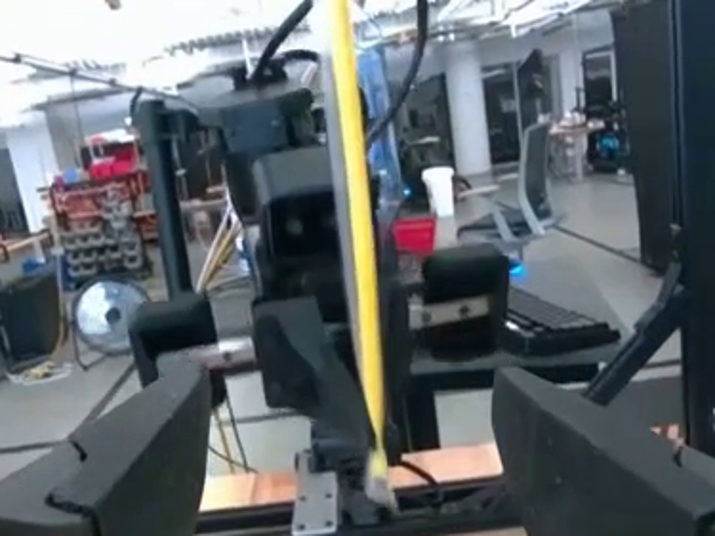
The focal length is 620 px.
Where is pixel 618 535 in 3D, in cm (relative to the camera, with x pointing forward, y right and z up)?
(7.4, 3.0, -3.1)

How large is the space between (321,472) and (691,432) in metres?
0.427

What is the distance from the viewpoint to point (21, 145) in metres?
4.726

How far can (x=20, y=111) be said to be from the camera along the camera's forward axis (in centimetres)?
471.0

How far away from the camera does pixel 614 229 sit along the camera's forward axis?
4468 millimetres

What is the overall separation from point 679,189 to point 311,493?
528 millimetres

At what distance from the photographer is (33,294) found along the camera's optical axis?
4550mm

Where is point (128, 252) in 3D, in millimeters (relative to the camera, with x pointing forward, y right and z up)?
(4736, -1810, 120)

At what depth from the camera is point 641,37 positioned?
3.775 meters

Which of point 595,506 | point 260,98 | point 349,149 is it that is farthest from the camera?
point 260,98

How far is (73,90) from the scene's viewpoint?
473.8cm

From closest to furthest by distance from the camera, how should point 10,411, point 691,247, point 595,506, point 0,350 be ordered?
point 595,506 → point 691,247 → point 10,411 → point 0,350

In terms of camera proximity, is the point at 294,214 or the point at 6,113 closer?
the point at 294,214

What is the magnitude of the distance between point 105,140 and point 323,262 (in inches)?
196.97

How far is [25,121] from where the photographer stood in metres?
4.723

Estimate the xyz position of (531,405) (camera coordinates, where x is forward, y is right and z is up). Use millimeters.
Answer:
(92, 25, -20)

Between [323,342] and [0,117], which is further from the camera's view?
[0,117]

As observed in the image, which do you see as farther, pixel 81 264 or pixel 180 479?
pixel 81 264

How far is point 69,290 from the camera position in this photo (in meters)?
4.703

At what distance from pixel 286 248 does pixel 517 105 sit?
450.7cm

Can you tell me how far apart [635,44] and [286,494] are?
384.1cm

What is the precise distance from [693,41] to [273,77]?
0.429m

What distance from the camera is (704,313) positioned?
652 mm
